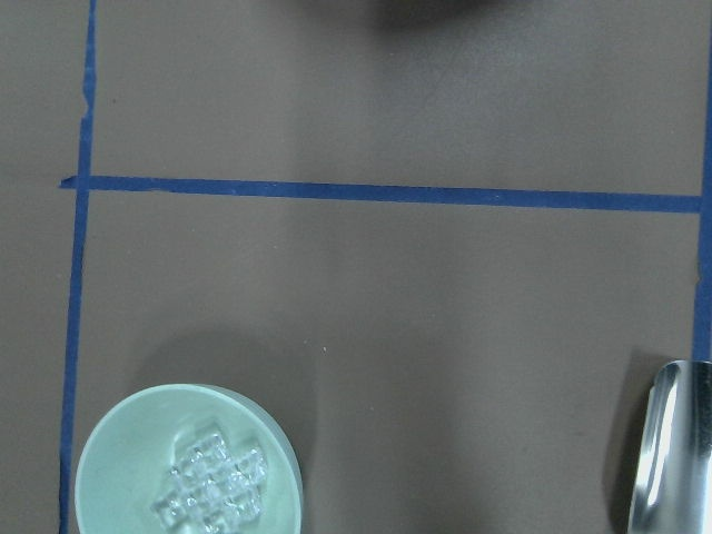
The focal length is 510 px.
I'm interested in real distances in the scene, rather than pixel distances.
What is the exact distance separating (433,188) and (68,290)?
0.264 metres

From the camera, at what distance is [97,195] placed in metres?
0.360

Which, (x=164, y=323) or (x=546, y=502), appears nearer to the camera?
(x=546, y=502)

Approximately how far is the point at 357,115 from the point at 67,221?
0.219m

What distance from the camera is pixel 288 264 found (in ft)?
1.104

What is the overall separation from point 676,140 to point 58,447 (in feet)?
1.482

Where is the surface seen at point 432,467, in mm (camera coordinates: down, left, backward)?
(126, -47, -321)

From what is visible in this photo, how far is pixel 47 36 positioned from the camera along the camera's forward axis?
36.8cm

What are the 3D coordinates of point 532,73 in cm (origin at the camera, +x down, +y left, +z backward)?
(-11.6, -10.6, -31.2)

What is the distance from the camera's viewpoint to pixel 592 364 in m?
0.305

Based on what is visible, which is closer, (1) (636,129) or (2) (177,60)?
(1) (636,129)

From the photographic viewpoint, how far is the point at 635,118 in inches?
11.90

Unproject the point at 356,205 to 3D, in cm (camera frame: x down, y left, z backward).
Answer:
(-3.8, 0.1, -32.9)

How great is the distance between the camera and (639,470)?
278mm

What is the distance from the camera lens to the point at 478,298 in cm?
31.7

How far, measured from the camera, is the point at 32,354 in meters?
0.368

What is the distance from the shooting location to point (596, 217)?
305 millimetres

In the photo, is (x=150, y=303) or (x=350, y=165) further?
(x=150, y=303)

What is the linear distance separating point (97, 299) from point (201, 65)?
17.8 cm

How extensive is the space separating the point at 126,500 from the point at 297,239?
0.197 meters

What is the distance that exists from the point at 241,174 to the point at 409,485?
228 millimetres
